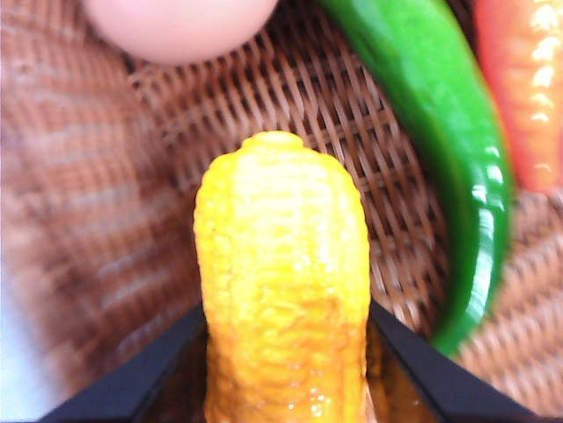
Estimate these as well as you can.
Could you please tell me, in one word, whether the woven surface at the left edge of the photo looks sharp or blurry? Blurry
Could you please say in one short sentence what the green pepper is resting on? The green pepper is on a brown woven surface.
Depth of the glossy orange-yellow ribbed corn seen at (x=281, y=292) from the viewer? 8.7 cm.
Does the spot at pixel (x=8, y=368) or the spot at pixel (x=320, y=340) sit farther from the camera? The spot at pixel (x=8, y=368).
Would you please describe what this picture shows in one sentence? A close-up view shows a shiny yellow corn cob between dark gripper fingers over a brown woven surface, with a green pepper, a ribbed orange-red item and a smooth pinkish rounded object nearby.
Check if the spot at pixel (x=376, y=236) is closer to camera than the green pepper seen at (x=440, y=150). Return a boolean. False
